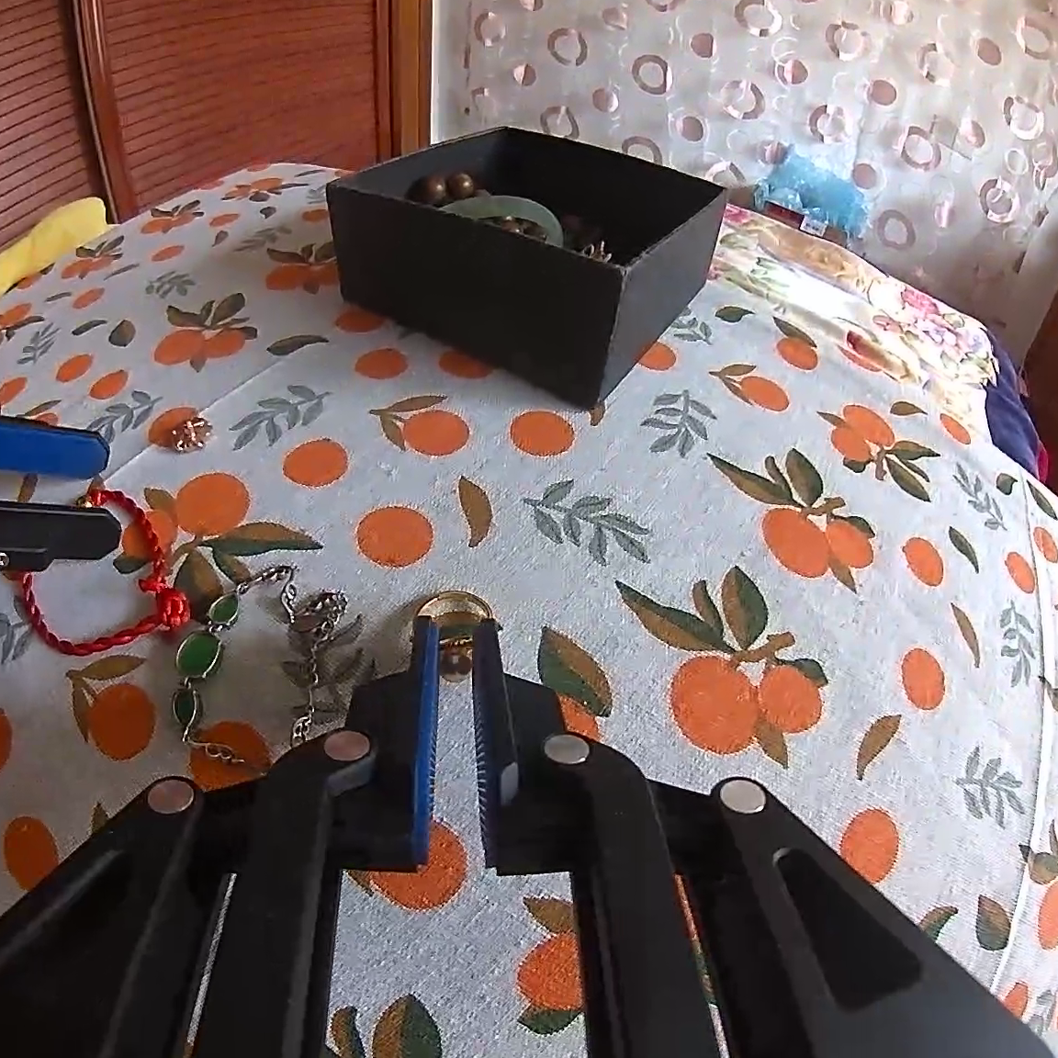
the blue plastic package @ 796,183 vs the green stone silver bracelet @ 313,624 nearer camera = green stone silver bracelet
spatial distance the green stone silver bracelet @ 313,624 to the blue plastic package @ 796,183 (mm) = 2006
